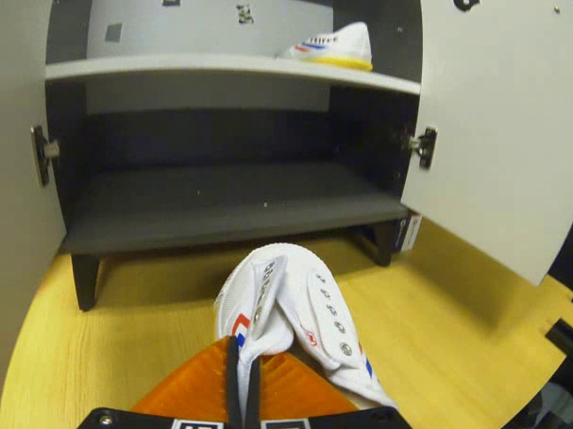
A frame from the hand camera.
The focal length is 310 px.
Looking at this photo, what's the depth of the wood floor at pixel (128, 354)? Answer in cm. Tell me briefly. -> About 26.1 centimetres.
Compute the depth of the white shoe at pixel (297, 318) in camera coordinates. Answer in cm. Tell me briefly. -> Close to 15.2 centimetres.
From where the camera is, is the spot at (429, 278) the more distant one compared to the spot at (396, 85)? Write 1 for yes and 0 for no. -> 1
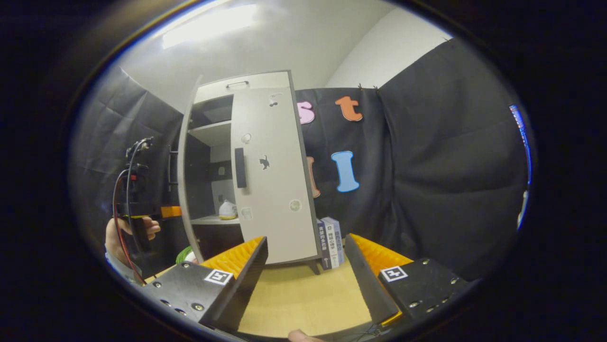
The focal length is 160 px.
Looking at this photo, what's the depth of the spot at (306, 101)? Answer in cm. Tell me briefly. -> About 113.4 centimetres.
Compute the depth of the spot at (310, 217) in camera coordinates. Answer in cm. Tell me briefly. -> Close to 52.8 centimetres.
From where the camera is, is the spot at (426, 193) the more distant one compared to the spot at (289, 66)? Write 1 for yes and 0 for no. -> 0
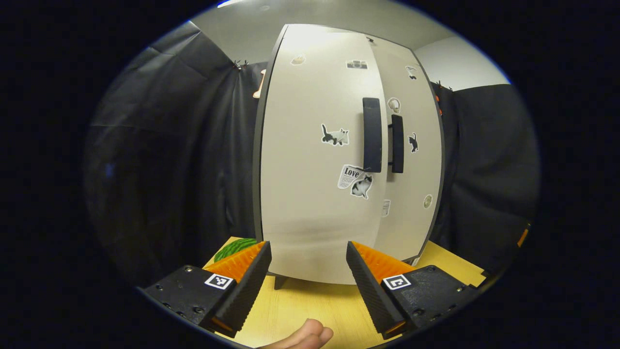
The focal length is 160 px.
Looking at this photo, what's the depth of the spot at (400, 118)? Answer in cm. Tell me briefly. -> About 26.1 centimetres.
Compute the depth of the shoe cabinet at pixel (339, 159) in camera coordinates. Answer in cm. Tell me briefly. -> Close to 26.0 centimetres.
From where the camera is, is the spot at (198, 214) the more distant one compared to the spot at (306, 126)? Write 1 for yes and 0 for no. -> 1
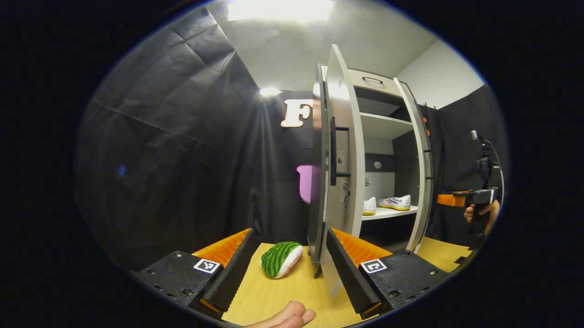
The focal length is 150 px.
Looking at this photo, what's the depth of the spot at (274, 166)? Answer in cm. Tell me briefly. -> About 108.4 centimetres.
Compute the depth of the spot at (372, 181) in camera coordinates. Answer in cm. Tell me briefly. -> Close to 70.0 centimetres.
From where the camera is, is the spot at (233, 162) the more distant one compared to the green striped watermelon-shaped toy at pixel (281, 258)? Write 1 for yes and 0 for no. -> 1
